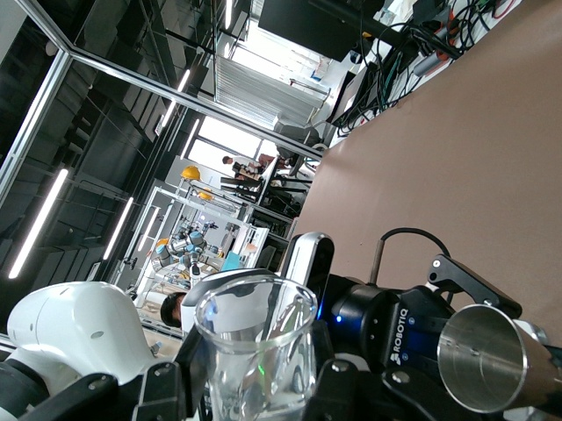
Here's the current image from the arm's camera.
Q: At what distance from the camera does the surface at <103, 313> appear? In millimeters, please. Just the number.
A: 437
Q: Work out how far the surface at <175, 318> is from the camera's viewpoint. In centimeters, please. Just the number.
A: 177.2
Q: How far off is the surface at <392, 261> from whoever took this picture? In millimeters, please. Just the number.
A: 627
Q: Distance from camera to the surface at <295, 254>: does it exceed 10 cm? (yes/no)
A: yes
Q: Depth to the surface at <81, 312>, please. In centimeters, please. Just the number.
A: 42.4
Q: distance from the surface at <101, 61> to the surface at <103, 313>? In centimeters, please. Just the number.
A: 136.5
